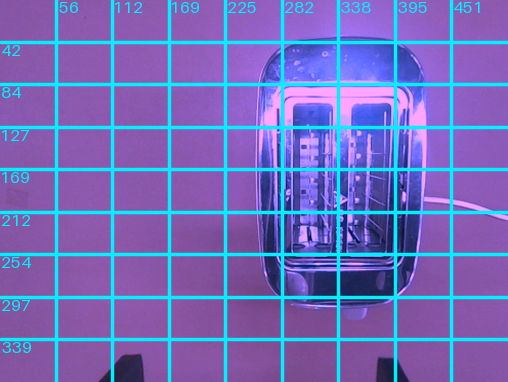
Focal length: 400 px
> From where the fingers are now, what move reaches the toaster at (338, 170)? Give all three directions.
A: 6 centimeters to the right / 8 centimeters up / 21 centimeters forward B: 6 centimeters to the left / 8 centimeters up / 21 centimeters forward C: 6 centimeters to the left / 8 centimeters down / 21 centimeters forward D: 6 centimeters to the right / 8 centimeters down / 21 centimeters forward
A
